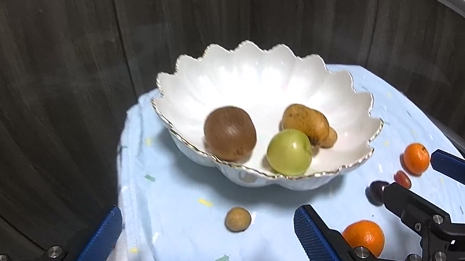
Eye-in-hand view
Seen from the camera, does the white scalloped bowl at column 250, row 78 have to move closer or farther to get over to the small round tan fruit at column 238, row 218?
closer
If the robot picked up the white scalloped bowl at column 250, row 78 and carried it over to the small round tan fruit at column 238, row 218, would it move up or down in the image?
down
If the robot picked up the brown kiwi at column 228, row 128 and carried it to the white scalloped bowl at column 250, row 78, would that object end up farther from the camera or closer to it than where it started?
farther
Estimate the width of the brown kiwi: is it below 0.1m? Reply YES or NO.
YES
